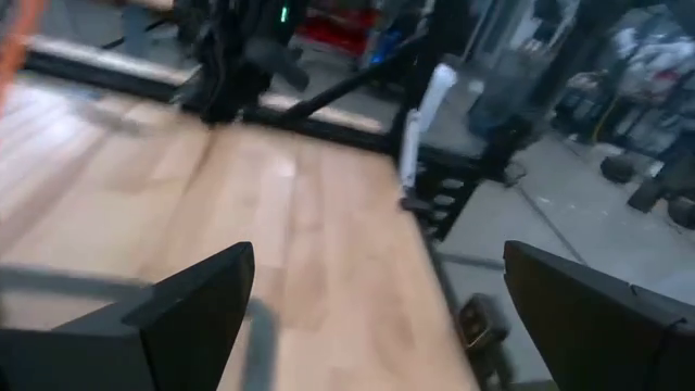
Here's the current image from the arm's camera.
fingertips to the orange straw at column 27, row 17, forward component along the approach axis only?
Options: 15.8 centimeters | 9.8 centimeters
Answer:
9.8 centimeters
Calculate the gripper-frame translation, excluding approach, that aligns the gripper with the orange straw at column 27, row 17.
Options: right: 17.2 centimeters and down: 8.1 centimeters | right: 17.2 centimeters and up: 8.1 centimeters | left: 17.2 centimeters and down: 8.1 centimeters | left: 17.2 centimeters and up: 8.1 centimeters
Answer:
left: 17.2 centimeters and up: 8.1 centimeters
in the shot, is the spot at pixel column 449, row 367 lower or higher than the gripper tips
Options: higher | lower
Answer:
lower
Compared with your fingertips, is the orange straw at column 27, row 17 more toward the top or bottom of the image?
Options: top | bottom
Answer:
top
